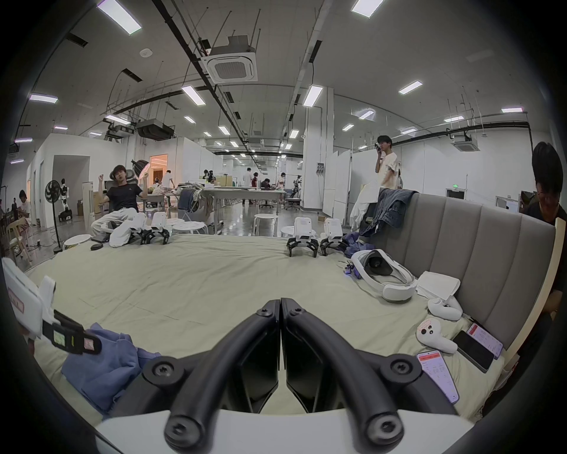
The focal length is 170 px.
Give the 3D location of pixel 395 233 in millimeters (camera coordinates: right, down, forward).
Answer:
(549, 29, 706)

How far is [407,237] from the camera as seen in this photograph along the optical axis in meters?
0.627

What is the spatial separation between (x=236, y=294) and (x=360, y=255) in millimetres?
478

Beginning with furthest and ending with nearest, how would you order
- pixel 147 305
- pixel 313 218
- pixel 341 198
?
1. pixel 313 218
2. pixel 341 198
3. pixel 147 305

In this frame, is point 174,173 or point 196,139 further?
point 196,139

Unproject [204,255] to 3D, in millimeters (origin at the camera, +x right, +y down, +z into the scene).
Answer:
(-374, 133, 730)

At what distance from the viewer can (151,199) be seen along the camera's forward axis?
206.8 centimetres

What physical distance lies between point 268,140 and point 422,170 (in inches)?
275.18

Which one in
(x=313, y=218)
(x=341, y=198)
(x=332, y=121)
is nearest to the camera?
(x=341, y=198)

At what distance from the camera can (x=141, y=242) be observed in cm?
76.5

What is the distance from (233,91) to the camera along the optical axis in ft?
16.813

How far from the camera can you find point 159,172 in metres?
5.677

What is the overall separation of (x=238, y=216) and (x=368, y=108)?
7.197 meters

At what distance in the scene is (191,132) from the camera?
20.519 ft

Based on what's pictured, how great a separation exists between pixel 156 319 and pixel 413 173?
857.0 cm

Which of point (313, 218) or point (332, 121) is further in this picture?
point (332, 121)

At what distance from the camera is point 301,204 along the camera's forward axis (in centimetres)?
623.9

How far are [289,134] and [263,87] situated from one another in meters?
2.327

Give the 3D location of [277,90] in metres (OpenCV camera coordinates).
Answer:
(-0.267, -5.336, 5.121)

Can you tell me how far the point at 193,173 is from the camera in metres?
6.395

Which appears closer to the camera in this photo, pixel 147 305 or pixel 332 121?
pixel 147 305

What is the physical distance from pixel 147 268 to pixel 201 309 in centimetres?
36.7

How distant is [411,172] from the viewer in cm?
586.8
